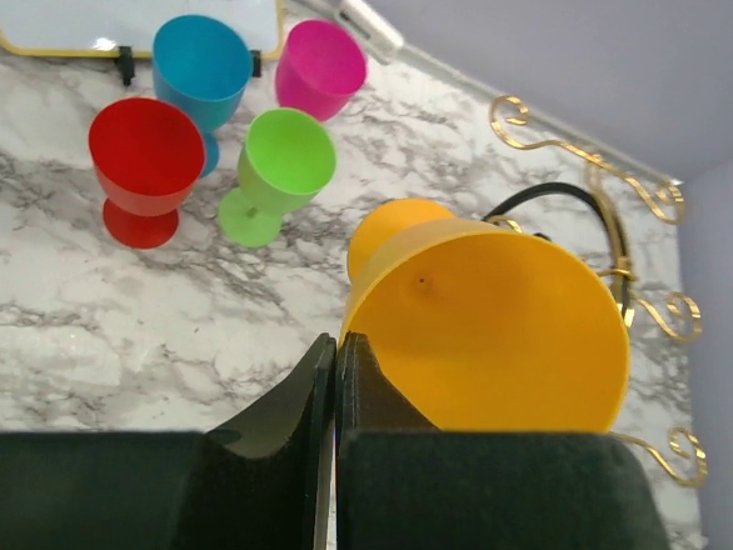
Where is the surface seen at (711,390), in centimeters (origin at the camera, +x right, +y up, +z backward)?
(60.4, -20.3, -84.9)

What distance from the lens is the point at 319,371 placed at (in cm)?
10.7

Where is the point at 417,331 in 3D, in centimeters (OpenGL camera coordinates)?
(2.1, -2.4, -20.8)

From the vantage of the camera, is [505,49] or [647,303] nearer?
[505,49]

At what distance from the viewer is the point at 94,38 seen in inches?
20.06

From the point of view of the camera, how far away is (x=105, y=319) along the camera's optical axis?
0.483 metres

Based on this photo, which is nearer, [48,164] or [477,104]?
[48,164]

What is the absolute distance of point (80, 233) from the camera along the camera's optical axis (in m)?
0.492

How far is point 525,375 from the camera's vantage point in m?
0.172

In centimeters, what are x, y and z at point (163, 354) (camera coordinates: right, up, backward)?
(-20.8, -8.1, -49.8)

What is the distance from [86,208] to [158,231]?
2.84 inches

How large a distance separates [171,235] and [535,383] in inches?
18.04

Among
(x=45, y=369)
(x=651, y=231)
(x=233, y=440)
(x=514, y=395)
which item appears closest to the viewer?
(x=233, y=440)

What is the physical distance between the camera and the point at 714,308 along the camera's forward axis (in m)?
0.885

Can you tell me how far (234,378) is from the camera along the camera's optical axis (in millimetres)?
522

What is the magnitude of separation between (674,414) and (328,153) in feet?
2.462

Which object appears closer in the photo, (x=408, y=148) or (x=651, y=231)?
(x=408, y=148)

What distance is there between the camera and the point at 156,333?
500 mm

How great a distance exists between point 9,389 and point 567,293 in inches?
19.16

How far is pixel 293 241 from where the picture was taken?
23.32 inches

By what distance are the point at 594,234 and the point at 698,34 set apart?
0.317 metres

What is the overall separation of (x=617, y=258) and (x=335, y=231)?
1.088 feet

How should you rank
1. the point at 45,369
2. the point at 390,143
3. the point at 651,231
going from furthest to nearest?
the point at 651,231 → the point at 390,143 → the point at 45,369
